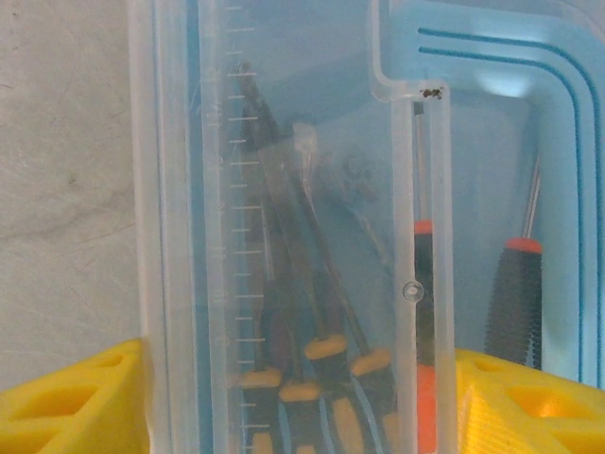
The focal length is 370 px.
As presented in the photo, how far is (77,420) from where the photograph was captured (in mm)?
61

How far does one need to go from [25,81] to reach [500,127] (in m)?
0.209

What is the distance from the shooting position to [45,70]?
0.178 meters

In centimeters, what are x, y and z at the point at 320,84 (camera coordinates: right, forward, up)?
(0.8, 13.1, 5.1)

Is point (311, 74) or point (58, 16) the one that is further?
point (58, 16)

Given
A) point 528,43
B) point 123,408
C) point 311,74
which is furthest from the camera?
point 311,74

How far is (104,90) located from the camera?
18.5cm

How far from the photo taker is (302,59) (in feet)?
0.430

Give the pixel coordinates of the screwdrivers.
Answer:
[326, 353]

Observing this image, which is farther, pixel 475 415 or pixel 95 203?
pixel 95 203

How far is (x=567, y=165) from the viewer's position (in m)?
0.108

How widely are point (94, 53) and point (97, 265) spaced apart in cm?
10.6

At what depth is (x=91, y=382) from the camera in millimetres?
72

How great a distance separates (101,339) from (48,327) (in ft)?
0.081

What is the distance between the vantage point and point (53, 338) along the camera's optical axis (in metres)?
0.180

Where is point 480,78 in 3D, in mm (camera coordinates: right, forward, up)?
(55, 110, 45)

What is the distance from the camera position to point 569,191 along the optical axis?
0.107 meters

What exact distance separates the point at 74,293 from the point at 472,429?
0.597 feet
